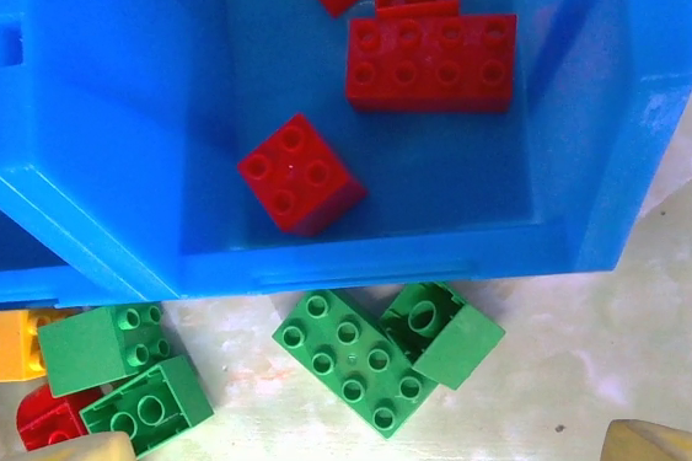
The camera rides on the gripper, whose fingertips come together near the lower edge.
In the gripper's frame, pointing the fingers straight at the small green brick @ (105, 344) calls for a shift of 0.109 m left and 0.044 m down.
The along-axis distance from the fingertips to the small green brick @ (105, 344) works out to 0.099 m.
